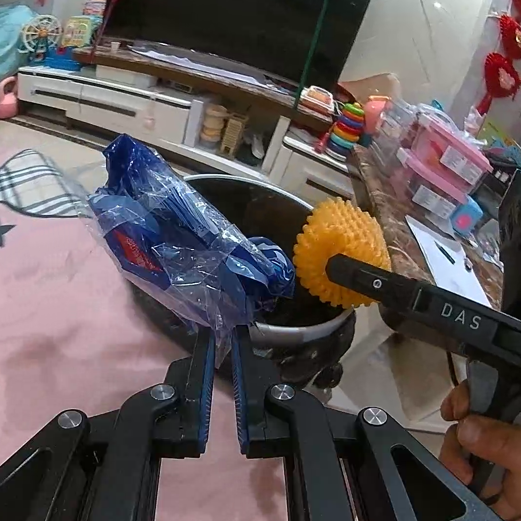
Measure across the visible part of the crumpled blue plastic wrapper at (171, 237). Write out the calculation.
Actual span ≈ 8.5 cm
Opposite edges: (105, 184), (259, 309)
Span in the image = sqrt((259 - 105)^2 + (309 - 184)^2) = 198 px
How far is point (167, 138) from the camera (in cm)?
126.1
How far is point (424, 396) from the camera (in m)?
0.559
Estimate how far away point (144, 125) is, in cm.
124.7
